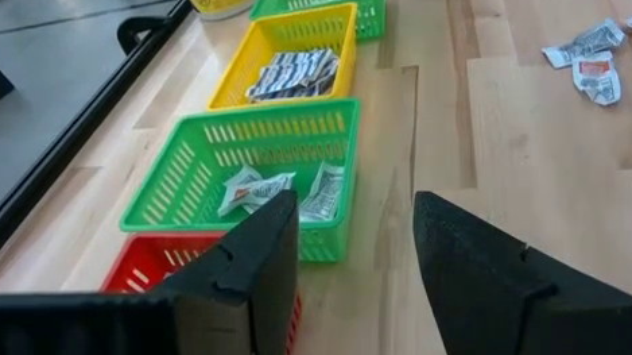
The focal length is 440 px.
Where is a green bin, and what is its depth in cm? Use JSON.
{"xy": [282, 137], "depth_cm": 35.0}
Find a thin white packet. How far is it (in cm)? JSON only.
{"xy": [593, 74], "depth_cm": 34.9}
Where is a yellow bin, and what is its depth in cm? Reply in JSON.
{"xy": [318, 27], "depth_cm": 45.5}
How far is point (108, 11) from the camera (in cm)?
356.6
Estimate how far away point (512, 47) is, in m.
0.408
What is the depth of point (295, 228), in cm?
9.6
